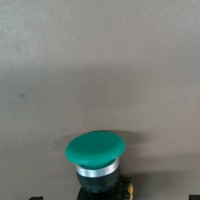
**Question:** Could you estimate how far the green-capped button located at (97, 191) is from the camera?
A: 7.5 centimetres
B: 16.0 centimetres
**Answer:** B

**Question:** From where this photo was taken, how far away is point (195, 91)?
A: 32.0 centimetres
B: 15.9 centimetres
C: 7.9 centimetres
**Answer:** B

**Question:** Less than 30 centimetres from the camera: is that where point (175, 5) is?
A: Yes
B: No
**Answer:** A

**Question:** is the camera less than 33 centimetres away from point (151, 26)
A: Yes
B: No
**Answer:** A

